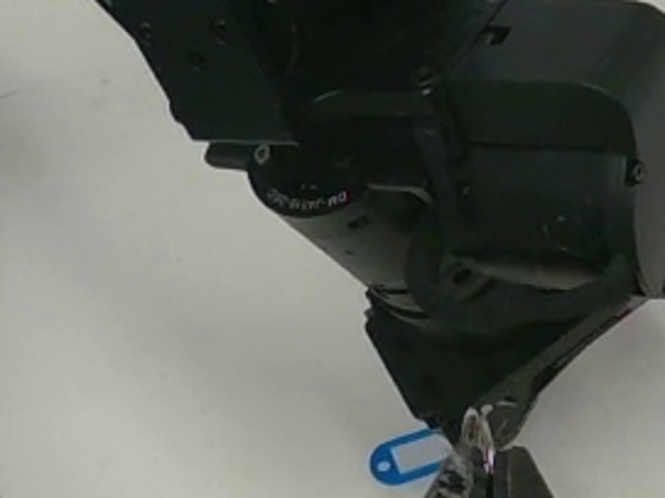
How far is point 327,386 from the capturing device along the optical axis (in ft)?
1.49

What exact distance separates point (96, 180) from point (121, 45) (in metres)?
0.12

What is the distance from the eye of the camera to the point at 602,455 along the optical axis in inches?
16.50

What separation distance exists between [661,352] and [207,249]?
0.24 m

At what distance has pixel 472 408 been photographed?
1.086 feet

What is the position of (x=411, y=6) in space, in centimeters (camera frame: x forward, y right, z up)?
(24.6, 2.0, 6.0)

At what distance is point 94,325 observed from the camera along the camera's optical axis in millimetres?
488

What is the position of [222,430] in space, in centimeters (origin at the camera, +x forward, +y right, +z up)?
(44.2, -4.9, -8.3)

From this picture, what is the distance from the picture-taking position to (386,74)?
0.23 meters

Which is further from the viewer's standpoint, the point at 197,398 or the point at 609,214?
the point at 197,398

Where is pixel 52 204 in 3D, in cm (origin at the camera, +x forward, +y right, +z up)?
(54.4, -14.5, 2.2)

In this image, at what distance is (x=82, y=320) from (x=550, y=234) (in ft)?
1.04

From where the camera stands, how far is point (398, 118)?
232mm

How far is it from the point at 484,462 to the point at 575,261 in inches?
4.17

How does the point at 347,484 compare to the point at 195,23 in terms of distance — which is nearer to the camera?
the point at 195,23

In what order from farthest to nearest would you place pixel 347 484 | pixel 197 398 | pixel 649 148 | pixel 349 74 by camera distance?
pixel 197 398, pixel 347 484, pixel 349 74, pixel 649 148

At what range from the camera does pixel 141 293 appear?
0.50m

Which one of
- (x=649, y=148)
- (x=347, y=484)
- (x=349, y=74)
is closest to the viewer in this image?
(x=649, y=148)

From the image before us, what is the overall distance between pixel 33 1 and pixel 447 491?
0.61 metres

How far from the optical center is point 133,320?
488mm

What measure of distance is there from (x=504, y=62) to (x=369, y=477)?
0.814 ft

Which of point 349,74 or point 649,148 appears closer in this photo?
point 649,148

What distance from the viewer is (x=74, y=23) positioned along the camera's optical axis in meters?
0.65
